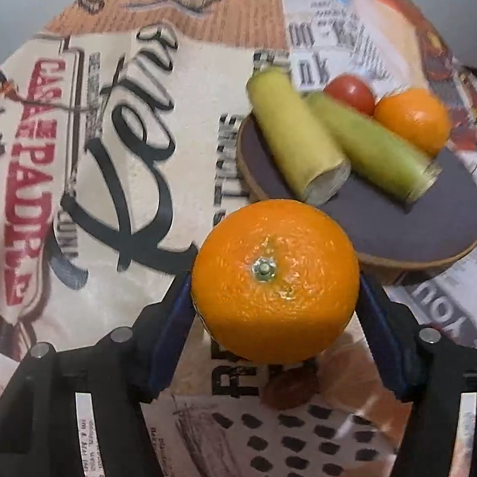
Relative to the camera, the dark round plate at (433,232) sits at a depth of 7.2 inches.
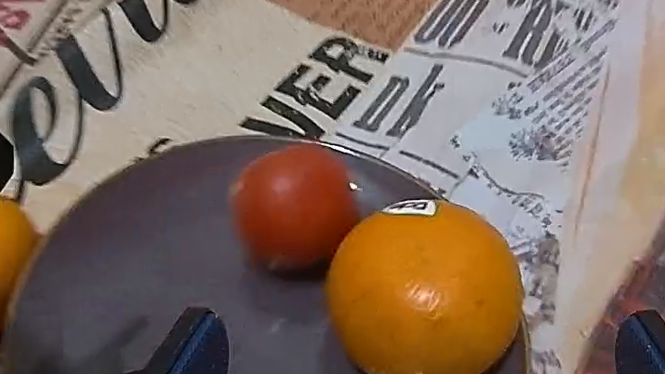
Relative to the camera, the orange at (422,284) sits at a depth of 7.0 inches.
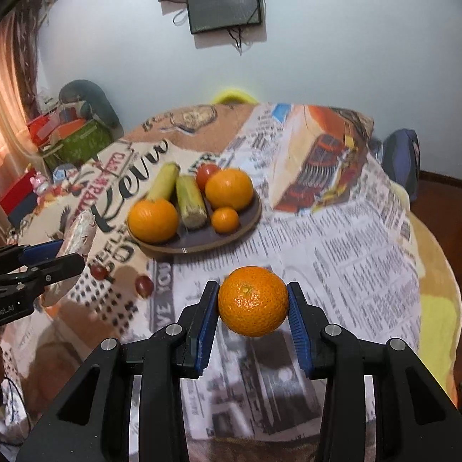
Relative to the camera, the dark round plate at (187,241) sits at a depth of 10.4 inches.
